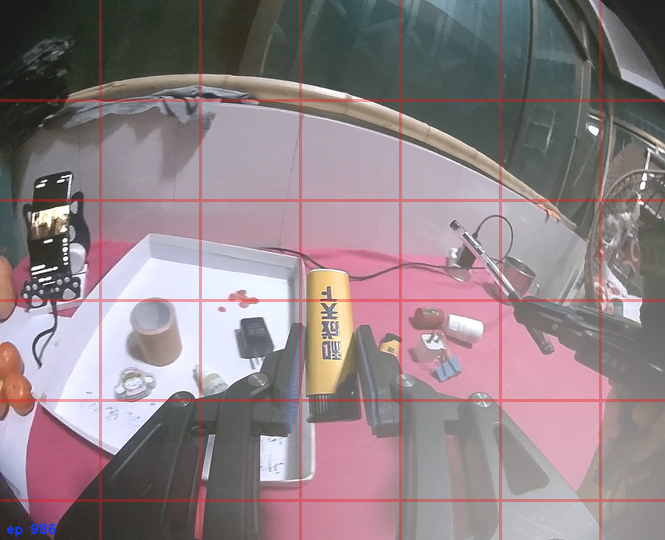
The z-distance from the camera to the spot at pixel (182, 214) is 0.371 meters.
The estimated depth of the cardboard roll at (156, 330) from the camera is 0.183 meters.
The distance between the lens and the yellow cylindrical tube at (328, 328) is 0.115 meters.
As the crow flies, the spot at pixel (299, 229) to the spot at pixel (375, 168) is 0.185 meters.
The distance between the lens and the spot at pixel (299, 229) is 0.464 meters.
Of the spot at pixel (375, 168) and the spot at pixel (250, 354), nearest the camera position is the spot at pixel (250, 354).
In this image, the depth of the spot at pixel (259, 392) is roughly 0.073 meters.
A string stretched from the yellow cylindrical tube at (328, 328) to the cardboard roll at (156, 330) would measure 0.167 meters.
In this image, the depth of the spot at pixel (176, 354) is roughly 0.213 meters.
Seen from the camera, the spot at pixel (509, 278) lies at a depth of 0.471 meters.
